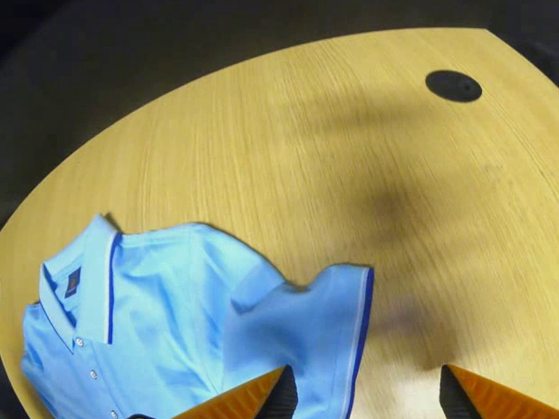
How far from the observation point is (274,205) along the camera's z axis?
20.0 centimetres

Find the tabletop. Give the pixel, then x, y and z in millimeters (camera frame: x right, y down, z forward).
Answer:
[434, 170], at (103, -34, 176)

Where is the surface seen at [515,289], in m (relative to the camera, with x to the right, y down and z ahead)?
(0.142, 0.053, 0.127)

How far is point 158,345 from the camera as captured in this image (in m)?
0.184

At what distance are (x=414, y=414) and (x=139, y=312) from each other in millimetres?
212

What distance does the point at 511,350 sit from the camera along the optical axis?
0.111 m

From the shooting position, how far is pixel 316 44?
277 millimetres

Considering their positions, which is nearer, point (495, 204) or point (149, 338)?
point (495, 204)

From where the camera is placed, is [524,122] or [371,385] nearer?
[371,385]

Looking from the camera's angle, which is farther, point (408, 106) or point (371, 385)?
point (408, 106)

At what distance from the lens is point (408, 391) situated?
0.124m

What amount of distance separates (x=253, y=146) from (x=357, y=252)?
12.8 cm

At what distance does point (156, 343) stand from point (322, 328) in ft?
0.431

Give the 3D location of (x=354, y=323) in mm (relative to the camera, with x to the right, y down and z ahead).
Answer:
(40, 72, 145)

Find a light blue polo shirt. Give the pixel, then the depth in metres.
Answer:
(162, 325), 0.189 metres

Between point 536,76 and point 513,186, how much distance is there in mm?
186

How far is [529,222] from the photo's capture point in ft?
0.458

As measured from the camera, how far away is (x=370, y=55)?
24.7 cm

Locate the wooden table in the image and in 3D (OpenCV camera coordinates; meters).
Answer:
[507, 233], at (0.144, 0.013, 0.142)

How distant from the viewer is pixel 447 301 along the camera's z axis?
0.457ft
